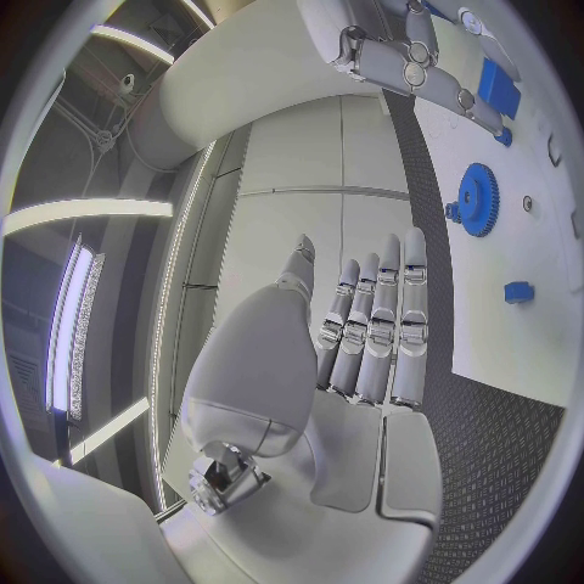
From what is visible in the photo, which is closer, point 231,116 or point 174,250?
point 231,116

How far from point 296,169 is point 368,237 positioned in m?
0.557

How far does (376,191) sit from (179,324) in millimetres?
1717

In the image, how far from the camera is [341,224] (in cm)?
84.1

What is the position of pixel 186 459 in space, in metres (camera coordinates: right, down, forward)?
(-0.586, 0.725, 0.609)

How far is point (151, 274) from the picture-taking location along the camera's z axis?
103.2 cm

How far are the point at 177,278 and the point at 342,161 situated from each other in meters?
1.461

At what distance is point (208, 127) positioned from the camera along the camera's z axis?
0.876 metres

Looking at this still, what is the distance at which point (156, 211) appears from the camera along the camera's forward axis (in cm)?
85.9

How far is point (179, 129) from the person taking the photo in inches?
31.60

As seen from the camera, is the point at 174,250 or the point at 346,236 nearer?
the point at 346,236

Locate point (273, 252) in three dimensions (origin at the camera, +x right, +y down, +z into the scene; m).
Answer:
(-0.122, -0.183, 0.928)

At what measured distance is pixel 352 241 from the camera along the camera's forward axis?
81.9cm

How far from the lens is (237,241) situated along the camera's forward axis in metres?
1.003

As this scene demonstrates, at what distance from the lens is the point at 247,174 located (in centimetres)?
104.3

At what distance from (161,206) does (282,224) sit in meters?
0.886
